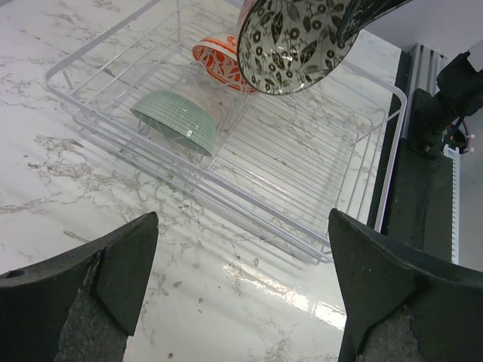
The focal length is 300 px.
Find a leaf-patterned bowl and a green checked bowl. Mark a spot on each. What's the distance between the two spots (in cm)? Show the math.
Leaf-patterned bowl: pixel (289, 49), depth ≈ 30.1 cm
Green checked bowl: pixel (185, 124), depth ≈ 32.2 cm
Difference in the image plane ≈ 13.2 cm
Depth difference = 32.2 - 30.1 = 2.1 cm
Straight-line distance = sqrt(difference in the image plane^2 + depth difference^2) = sqrt(13.2^2 + 2.1^2) = 13.4 cm
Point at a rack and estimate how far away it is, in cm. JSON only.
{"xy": [296, 157], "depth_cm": 49.2}
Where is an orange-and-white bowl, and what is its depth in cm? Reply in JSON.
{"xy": [219, 49], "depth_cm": 38.8}
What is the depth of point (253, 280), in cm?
37.8
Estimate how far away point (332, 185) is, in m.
0.483
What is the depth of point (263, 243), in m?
0.405
